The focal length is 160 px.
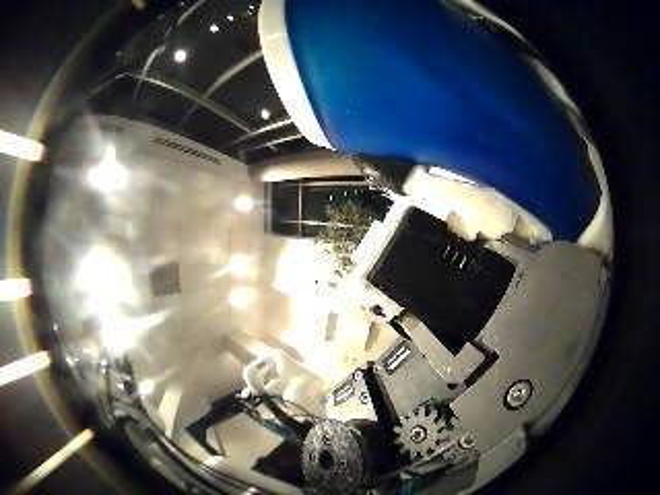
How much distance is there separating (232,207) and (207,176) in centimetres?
91.7

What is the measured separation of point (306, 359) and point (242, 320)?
2.030 metres

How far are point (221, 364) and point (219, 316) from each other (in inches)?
57.04

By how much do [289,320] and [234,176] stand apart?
12.888ft

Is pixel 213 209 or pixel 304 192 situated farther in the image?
pixel 304 192

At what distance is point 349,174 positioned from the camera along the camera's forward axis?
8.988ft

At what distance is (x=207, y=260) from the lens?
2.803m

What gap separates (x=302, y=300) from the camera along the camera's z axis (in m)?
3.787

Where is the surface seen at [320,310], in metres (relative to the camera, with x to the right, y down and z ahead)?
(-0.197, 1.659, 3.609)

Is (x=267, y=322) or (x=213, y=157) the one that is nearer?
(x=213, y=157)

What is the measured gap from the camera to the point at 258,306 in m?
4.066

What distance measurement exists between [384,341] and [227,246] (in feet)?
13.966

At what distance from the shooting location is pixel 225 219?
10.318 feet

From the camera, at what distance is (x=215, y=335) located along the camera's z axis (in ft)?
9.402

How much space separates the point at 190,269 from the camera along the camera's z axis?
2.475 m

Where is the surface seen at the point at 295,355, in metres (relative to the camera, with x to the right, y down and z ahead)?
(-0.916, 3.173, 3.702)

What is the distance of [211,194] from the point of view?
276.5 cm

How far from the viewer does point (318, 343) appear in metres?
3.565

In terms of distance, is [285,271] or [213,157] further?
[285,271]

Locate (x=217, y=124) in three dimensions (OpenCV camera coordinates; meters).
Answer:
(-2.141, -2.263, 2.102)

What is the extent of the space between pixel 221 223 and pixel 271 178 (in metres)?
1.537
